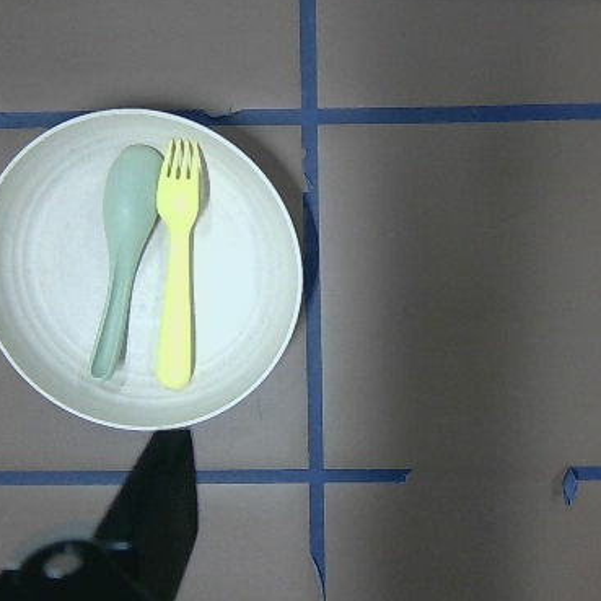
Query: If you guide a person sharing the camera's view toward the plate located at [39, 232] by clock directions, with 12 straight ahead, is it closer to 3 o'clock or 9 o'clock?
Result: 9 o'clock
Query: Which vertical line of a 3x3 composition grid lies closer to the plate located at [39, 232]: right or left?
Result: left
